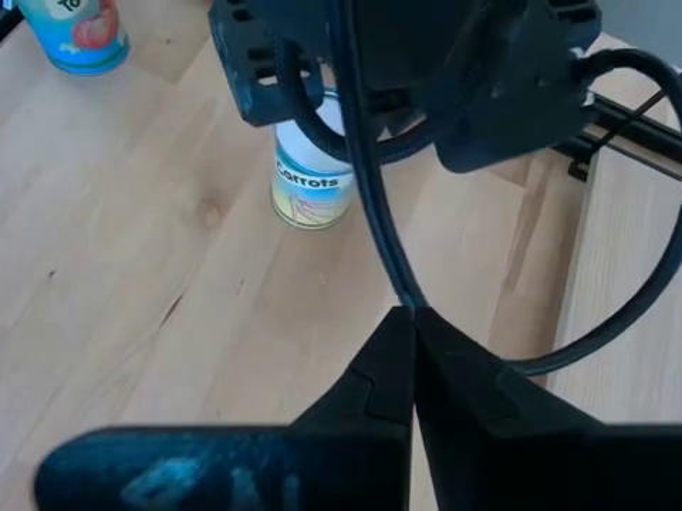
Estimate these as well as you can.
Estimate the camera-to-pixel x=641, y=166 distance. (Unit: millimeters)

408 mm

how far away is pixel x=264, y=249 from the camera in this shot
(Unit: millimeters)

373 mm

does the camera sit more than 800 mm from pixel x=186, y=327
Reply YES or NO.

NO

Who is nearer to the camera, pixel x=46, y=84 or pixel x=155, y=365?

pixel x=155, y=365

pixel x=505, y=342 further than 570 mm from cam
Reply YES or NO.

NO

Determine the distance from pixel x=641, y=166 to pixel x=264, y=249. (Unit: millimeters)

348 mm

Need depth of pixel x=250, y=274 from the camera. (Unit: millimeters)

364 mm

